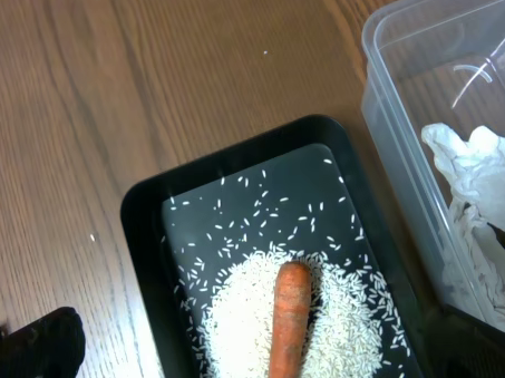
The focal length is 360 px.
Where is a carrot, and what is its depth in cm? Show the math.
Position in the image: (293, 287)
Opposite edges: (273, 329), (305, 331)
Apparent span = √((305 - 273)² + (331 - 329)²) = 32 px
True span ≈ 2.4 cm
Depth = focal length · true span / apparent span = 360 · 2.4 / 32 = 27.0 cm
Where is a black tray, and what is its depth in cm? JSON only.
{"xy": [288, 152], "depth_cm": 31.0}
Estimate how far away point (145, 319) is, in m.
0.31
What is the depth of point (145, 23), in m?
0.36
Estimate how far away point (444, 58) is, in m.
0.29
